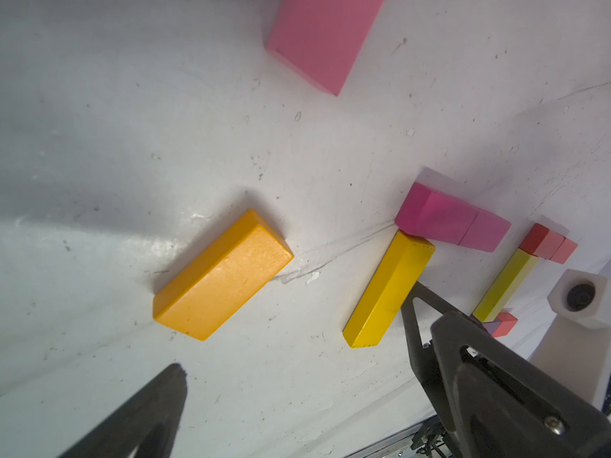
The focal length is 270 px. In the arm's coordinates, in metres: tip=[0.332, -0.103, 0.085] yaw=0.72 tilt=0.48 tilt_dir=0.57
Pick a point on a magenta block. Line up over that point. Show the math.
Magenta block: pixel (488, 228)
Spot straight below the gripper: (275, 281)
Gap right in the picture ≈ 0.170 m
Gap up in the picture ≈ -0.016 m (as if seen from straight overhead; perspective puts the point's pixel above the landing spot)
Picture right, in the arm's axes = (cos(yaw), sin(yaw)) = (cos(0.72), sin(0.72)) = (0.752, 0.659)
Picture up, in the arm's axes = (-sin(yaw), cos(yaw)) = (-0.659, 0.752)
Move = gap right × picture right + gap up × picture up = 0.170 × (0.752, 0.659) + (-0.016) × (-0.659, 0.752) = (0.138, 0.100) m
Target = tip + move = (0.332, -0.103) + (0.138, 0.100) = (0.470, -0.003) m
Distance to move = √(0.138² + 0.100²) = 0.170 m
Already lined up (within 0.02 m)? 0.170 ≥ 0.02, so no
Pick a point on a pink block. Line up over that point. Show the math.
Pink block: pixel (323, 25)
Spot straight below the gripper: (275, 281)
Gap right in the picture ≈ 0.025 m
Gap up in the picture ≈ 0.100 m
Picture right, in the arm's axes = (cos(yaw), sin(yaw)) = (cos(0.72), sin(0.72)) = (0.752, 0.659)
Picture up, in the arm's axes = (-sin(yaw), cos(yaw)) = (-0.659, 0.752)
Move = gap right × picture right + gap up × picture up = 0.025 × (0.752, 0.659) + 0.100 × (-0.659, 0.752) = (-0.047, 0.092) m
Target = tip + move = (0.332, -0.103) + (-0.047, 0.092) = (0.285, -0.011) m
Distance to move = √((-0.047)² + 0.092²) = 0.103 m
Already lined up (within 0.02 m)? 0.103 ≥ 0.02, so no
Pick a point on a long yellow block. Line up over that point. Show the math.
Long yellow block: pixel (520, 264)
Spot straight below the gripper: (275, 281)
Gap right in the picture ≈ 0.270 m
Gap up in the picture ≈ -0.090 m (as if seen from straight overhead; perspective puts the point's pixel above the landing spot)
Picture right, in the arm's axes = (cos(yaw), sin(yaw)) = (cos(0.72), sin(0.72)) = (0.752, 0.659)
Picture up, in the arm's axes = (-sin(yaw), cos(yaw)) = (-0.659, 0.752)
Move = gap right × picture right + gap up × picture up = 0.270 × (0.752, 0.659) + (-0.090) × (-0.659, 0.752) = (0.262, 0.110) m
Target = tip + move = (0.332, -0.103) + (0.262, 0.110) = (0.594, 0.007) m
Distance to move = √(0.262² + 0.110²) = 0.284 m
Already lined up (within 0.02 m)? 0.284 ≥ 0.02, so no
